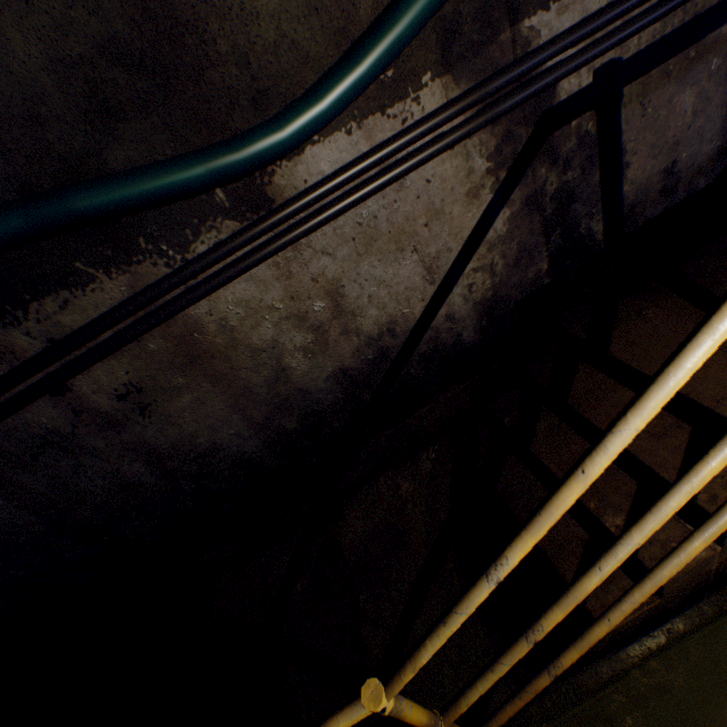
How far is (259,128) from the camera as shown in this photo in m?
1.34

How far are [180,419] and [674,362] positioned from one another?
2.08 m

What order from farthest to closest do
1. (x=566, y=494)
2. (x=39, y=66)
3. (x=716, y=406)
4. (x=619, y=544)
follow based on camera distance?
(x=716, y=406) > (x=39, y=66) > (x=619, y=544) > (x=566, y=494)

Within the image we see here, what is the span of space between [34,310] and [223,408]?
0.91m

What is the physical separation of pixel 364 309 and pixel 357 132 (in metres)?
0.82

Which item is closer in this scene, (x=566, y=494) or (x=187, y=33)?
(x=566, y=494)

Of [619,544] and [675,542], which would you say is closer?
[619,544]

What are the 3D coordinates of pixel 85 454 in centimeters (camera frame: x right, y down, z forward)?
(-147, 48, 192)

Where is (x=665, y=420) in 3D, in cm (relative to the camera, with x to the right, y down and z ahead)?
(128, 24, 154)

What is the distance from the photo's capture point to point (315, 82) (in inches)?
55.9

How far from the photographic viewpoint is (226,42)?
1.28 m

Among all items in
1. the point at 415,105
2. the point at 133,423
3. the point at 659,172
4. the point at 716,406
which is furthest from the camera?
the point at 659,172

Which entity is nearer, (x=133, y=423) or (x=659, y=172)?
(x=133, y=423)

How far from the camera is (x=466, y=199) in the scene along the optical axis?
6.10 feet

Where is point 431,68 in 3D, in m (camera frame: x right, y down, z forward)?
(0.28, -1.23, 1.52)

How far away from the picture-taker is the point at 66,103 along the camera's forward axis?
1232mm

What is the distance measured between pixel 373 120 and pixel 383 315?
2.99 feet

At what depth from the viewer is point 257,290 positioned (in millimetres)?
1765

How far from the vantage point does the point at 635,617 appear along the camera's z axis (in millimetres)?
1421

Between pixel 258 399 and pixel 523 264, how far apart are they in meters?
1.74

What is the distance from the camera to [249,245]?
1.65 meters

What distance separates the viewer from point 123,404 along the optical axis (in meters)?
1.85

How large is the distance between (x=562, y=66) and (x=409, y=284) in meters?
1.14
